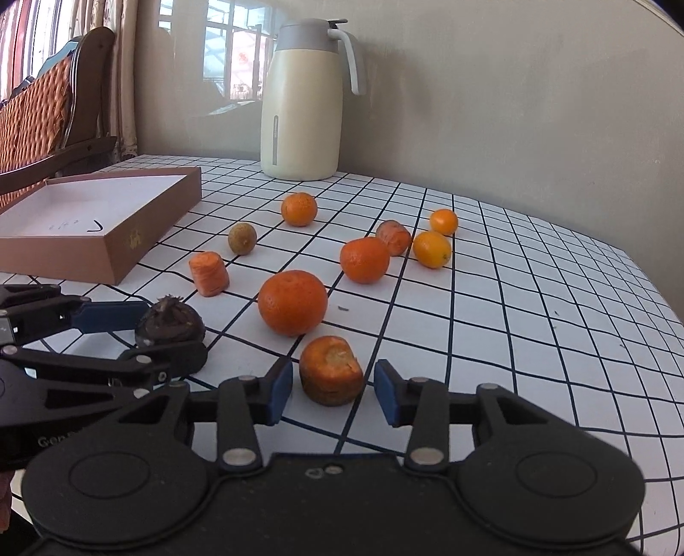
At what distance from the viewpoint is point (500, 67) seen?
0.39 metres

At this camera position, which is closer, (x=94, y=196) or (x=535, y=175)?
(x=94, y=196)

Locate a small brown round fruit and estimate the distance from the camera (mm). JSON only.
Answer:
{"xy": [242, 238], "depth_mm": 268}

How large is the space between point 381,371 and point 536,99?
1.829 feet

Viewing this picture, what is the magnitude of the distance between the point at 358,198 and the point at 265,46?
1.335 ft

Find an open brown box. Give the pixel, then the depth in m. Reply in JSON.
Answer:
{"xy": [132, 238], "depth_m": 0.241}

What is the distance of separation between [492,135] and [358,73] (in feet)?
0.84

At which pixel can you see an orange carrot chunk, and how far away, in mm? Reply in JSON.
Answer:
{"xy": [330, 370], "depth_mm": 152}

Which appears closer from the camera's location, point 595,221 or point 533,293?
point 533,293

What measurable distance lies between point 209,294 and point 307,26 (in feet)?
1.36

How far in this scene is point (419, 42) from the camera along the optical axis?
41.3cm

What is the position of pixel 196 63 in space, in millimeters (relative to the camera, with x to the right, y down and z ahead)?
(-319, -527, 550)

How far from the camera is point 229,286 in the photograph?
0.788ft

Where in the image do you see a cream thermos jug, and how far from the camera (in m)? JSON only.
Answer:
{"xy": [301, 102], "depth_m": 0.414}

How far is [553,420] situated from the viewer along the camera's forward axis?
0.205 feet

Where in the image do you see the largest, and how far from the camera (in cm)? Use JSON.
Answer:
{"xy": [292, 303], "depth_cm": 18.3}

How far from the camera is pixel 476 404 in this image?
0.08 m

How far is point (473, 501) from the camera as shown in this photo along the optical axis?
0.04m

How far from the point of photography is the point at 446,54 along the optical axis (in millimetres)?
411

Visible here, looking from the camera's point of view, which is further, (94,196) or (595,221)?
(595,221)

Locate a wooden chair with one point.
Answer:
(56, 110)

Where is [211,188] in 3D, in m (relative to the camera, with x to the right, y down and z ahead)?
(-0.186, -0.155, 0.443)

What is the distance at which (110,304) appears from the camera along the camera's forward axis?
0.16 metres
